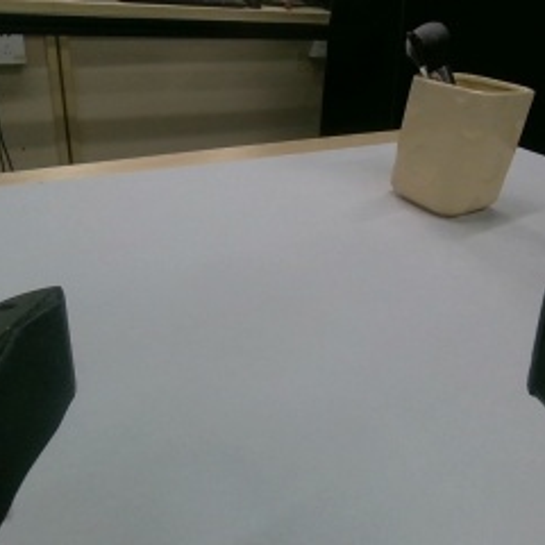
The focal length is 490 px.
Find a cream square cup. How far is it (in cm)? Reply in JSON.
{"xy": [464, 119], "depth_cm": 39.4}
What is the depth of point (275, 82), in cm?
178.4
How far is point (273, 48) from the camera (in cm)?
171.8
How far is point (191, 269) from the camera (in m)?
0.333
